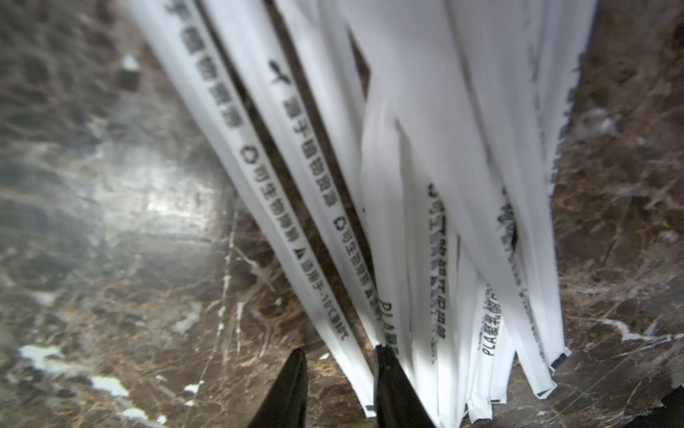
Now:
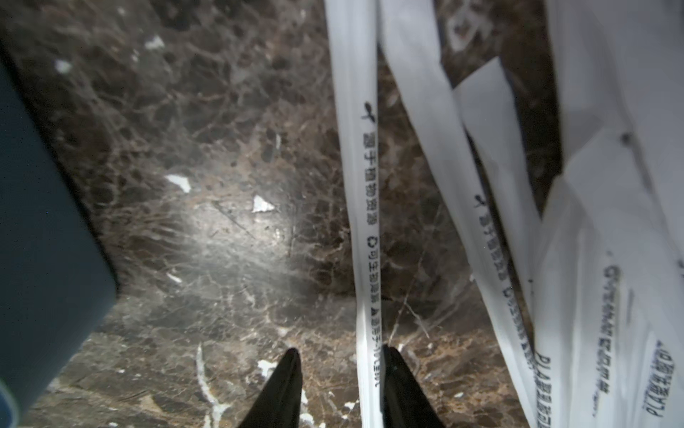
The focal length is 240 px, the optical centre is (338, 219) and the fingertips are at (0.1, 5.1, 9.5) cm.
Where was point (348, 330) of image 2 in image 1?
[158, 288]
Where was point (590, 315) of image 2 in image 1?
[421, 252]
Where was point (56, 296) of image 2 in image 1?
out of view
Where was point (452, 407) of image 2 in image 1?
[320, 371]
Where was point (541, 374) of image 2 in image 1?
[386, 325]
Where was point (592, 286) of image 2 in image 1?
[419, 215]
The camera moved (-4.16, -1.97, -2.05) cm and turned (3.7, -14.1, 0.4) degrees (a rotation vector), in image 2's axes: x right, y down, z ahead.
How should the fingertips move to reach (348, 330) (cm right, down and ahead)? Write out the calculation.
In image 1: (158, 288)
Lens distortion: small
With the camera's turn undone = (158, 288) rotated by (-3.7, 14.1, -0.4) degrees = (235, 296)
Disparity in x = 235 - 348 = -113 px
Pixels from centre = 235 - 338 = -103 px
Depth = (focal length * move right - pixels from centre * move ahead) / disparity = (240 * (-4.16) - (-103) * (-2.05)) / (-113) = (-998.4 - 211.15) / (-113) = -1209.55 / (-113) = 10.7 cm
Right of the camera ~ 0.5 cm
Down from the camera ~ 4.6 cm
From the fingertips = (right, down, depth) - fingertips = (0.5, 4.6, 10.7) - (0.1, 5.1, 9.5) = (0.4, -0.5, 1.2) cm
Between the fingers? maybe
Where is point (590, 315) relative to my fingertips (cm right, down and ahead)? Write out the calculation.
In image 1: (421, 252)
Lens distortion: small
With the camera's turn undone = (421, 252) rotated by (-3.7, 14.1, -0.4) degrees = (497, 273)
Disparity in x = 497 - 590 = -93 px
Pixels from centre = 497 - 338 = 159 px
Depth = (focal length * move right - pixels from centre * move ahead) / disparity = (240 * (-4.16) - 159 * (-2.05)) / (-93) = (-998.4 - (-325.95)) / (-93) = -672.45 / (-93) = 7.2 cm
Right of the camera ~ 7.6 cm
Down from the camera ~ 2.7 cm
From the fingertips = (right, down, depth) - fingertips = (7.6, 2.7, 7.2) - (0.1, 5.1, 9.5) = (7.5, -2.4, -2.3) cm
Between the fingers? no
